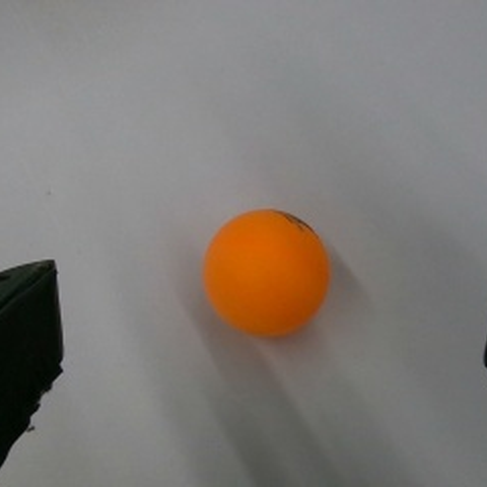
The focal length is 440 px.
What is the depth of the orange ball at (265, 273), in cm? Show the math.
True size ≈ 3.8 cm
Edges: (265, 210), (265, 335)
Apparent size = 335 - 210 = 125 px
Depth = focal length * true size / apparent size = 440 * 3.8 / 125 = 13.4 cm
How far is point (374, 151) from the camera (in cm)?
18.2
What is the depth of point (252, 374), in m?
0.149
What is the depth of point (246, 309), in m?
0.130
